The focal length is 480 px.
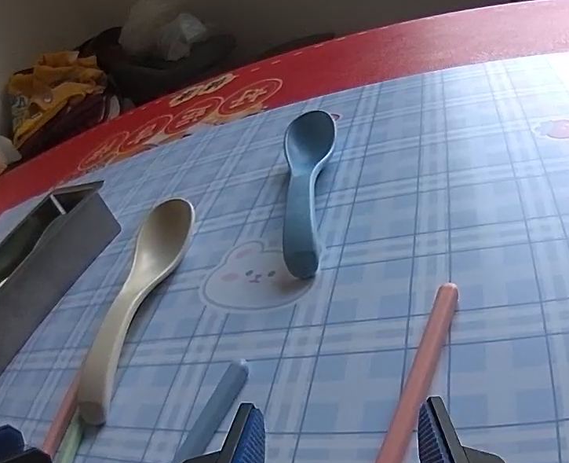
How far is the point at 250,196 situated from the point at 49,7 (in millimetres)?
1320

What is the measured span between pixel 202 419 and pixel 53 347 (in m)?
0.150

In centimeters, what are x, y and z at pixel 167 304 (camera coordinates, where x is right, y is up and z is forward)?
(-6.3, -3.8, 25.3)

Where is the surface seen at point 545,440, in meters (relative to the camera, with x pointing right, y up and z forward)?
(0.076, -0.059, 0.117)

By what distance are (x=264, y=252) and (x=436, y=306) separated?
108 millimetres

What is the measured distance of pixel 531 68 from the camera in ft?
1.045

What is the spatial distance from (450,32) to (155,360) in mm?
418

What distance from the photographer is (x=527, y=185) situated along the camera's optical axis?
8.41 inches

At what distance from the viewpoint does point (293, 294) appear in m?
0.218

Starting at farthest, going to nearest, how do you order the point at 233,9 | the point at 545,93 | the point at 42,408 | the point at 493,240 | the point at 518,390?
1. the point at 233,9
2. the point at 545,93
3. the point at 42,408
4. the point at 493,240
5. the point at 518,390

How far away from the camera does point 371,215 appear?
0.795ft

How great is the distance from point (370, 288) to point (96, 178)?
401 millimetres

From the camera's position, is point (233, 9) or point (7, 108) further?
point (233, 9)

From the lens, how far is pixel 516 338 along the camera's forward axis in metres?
0.150

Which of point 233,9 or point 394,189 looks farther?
point 233,9

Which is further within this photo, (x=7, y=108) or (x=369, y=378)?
(x=7, y=108)

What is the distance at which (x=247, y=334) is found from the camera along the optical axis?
0.208 m

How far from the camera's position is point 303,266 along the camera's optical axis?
0.220m

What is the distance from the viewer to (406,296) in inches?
7.40

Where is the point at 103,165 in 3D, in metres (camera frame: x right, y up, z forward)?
(-0.210, 0.081, 0.536)

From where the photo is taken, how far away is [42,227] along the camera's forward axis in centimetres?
38.5

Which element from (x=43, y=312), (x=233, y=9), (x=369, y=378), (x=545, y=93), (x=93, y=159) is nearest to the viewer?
(x=369, y=378)

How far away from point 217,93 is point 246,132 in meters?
0.187
